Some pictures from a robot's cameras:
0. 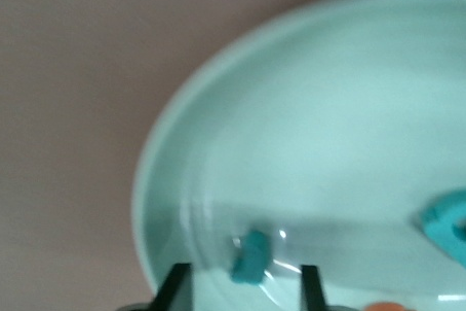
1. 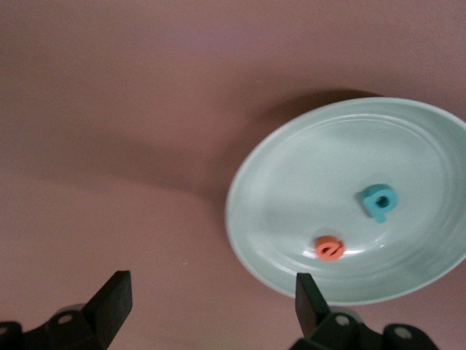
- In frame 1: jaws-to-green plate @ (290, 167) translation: 5.6 cm to the right, 5.9 cm up and 6.6 cm forward
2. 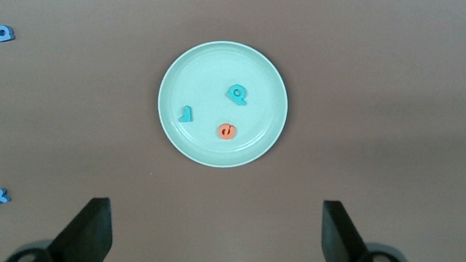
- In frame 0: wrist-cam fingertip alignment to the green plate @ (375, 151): 4.6 cm to the right and 5.9 cm up
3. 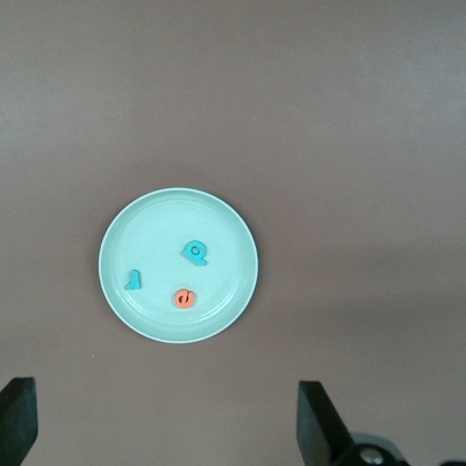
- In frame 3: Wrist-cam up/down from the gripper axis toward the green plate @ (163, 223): up
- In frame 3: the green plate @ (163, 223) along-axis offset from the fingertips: 40.5 cm
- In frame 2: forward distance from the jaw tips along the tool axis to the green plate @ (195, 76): 40.4 cm
